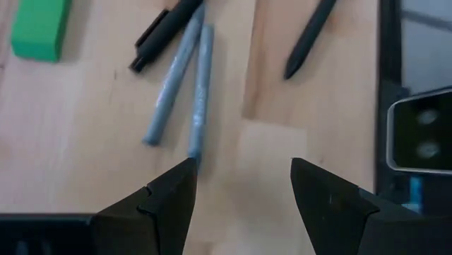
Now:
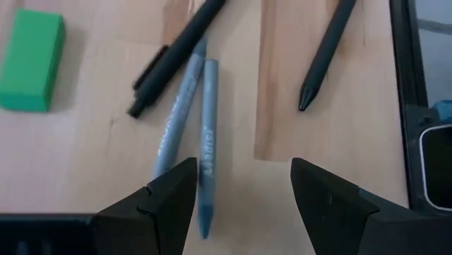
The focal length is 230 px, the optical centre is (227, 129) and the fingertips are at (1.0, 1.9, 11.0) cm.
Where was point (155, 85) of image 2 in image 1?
[155, 44]
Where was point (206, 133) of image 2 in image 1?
[200, 90]
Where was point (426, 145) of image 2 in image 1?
[394, 116]
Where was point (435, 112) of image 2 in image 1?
[407, 89]
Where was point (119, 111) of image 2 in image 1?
[122, 65]
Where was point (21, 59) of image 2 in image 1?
[33, 9]
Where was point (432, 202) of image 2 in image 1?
[392, 164]
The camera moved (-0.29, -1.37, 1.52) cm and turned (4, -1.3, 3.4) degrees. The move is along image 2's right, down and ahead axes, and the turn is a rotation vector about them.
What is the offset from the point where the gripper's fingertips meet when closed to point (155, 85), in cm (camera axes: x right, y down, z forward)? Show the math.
In image 1: (155, 44)
Lens distortion: small
Corrected for the turn = (155, 44) rotated by (-4, 1.3, -3.4) degrees = (158, 66)
Parallax in y = 66 − 85 = -19 px
Pixels from centre = 66 − 129 = -63 px
Depth = (focal length × move down − pixels from centre × move ahead) ÷ parallax = (230 × (-1.37) − (-63) × 1.52) ÷ (-19) = (-315.1 − (-95.76)) ÷ (-19) = -219.34 ÷ (-19) = 11.5 cm
Right of the camera = (x − centre x) × depth ÷ focal length = (155 − 227) × 11.5 ÷ 230 = -3.6 cm
Down from the camera = (y − centre y) × depth ÷ focal length = (85 − 129) × 11.5 ÷ 230 = -2.2 cm
From the fingertips = (right, down, depth) − fingertips = (-3.6, -2.2, 11.5) − (1.0, 1.9, 11.0) = (-4.6, -4.1, 0.5) cm
Between the fingers? no
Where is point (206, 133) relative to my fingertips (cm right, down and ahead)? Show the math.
In image 1: (200, 90)
Lens distortion: small
Corrected for the turn = (200, 90) rotated by (-4, 1.3, -3.4) degrees = (204, 108)
Parallax in y = 108 − 133 = -25 px
Pixels from centre = 108 − 129 = -21 px
Depth = (focal length × move down − pixels from centre × move ahead) ÷ parallax = (230 × (-1.37) − (-21) × 1.52) ÷ (-25) = (-315.1 − (-31.92)) ÷ (-25) = -283.18 ÷ (-25) = 11.3 cm
Right of the camera = (x − centre x) × depth ÷ focal length = (206 − 227) × 11.3 ÷ 230 = -1.0 cm
Down from the camera = (y − centre y) × depth ÷ focal length = (133 − 129) × 11.3 ÷ 230 = 0.2 cm
From the fingertips = (right, down, depth) − fingertips = (-1.0, 0.2, 11.3) − (1.0, 1.9, 11.0) = (-2.0, -1.7, 0.3) cm
Between the fingers? maybe
